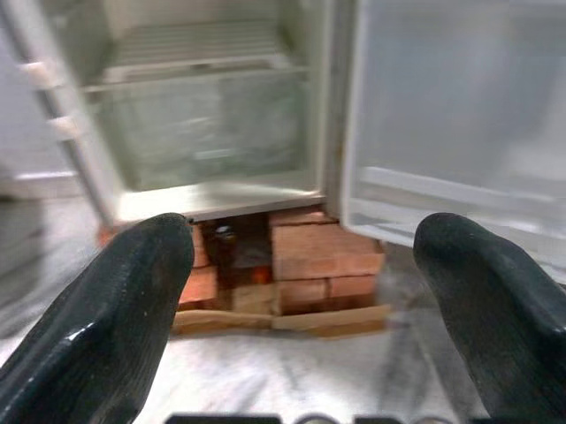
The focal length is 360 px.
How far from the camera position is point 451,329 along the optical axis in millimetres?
88

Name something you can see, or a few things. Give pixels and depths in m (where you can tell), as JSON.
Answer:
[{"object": "clear crisper drawer", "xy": [204, 132]}, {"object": "wooden plank", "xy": [283, 321], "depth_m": 0.742}]

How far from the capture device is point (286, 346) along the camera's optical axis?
0.754 meters

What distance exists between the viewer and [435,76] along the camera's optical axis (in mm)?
430

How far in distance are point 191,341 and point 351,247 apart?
39.0cm

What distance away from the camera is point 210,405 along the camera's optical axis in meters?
0.665

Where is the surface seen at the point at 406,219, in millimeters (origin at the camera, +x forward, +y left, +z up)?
(541, -180, -8)

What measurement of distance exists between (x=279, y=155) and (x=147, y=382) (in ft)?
2.358

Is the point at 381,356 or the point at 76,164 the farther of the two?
the point at 381,356

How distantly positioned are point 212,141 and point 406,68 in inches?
16.53

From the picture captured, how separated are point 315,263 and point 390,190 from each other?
231 millimetres

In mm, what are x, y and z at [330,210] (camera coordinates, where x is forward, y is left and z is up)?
(713, -87, 6)

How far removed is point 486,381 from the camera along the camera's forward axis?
7.4cm

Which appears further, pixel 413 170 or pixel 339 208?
pixel 339 208

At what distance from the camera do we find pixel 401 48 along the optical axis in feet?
1.368

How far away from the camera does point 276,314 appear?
0.789m

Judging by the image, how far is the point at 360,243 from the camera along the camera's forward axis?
70.1 centimetres

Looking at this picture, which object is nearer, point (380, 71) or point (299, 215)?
point (380, 71)
